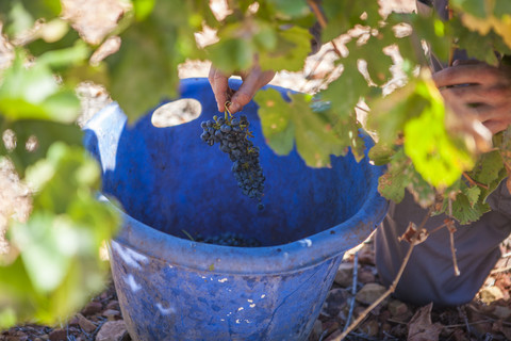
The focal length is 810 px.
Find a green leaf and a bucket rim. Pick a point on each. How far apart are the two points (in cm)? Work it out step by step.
Green leaf: at (435, 148), depth ≈ 84.1 cm
Bucket rim: at (253, 255), depth ≈ 113.9 cm
Offset in the image plane ≈ 23.8 cm
Depth offset = 113.9 − 84.1 = 29.8 cm
Total distance = √(offset in the image plane² + depth offset²) = √(23.8² + 29.8²) = 38.1 cm
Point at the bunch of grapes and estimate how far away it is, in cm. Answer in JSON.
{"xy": [237, 151], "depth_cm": 135.1}
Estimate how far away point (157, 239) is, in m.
1.143
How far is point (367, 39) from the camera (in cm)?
98.6
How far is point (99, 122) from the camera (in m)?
1.347
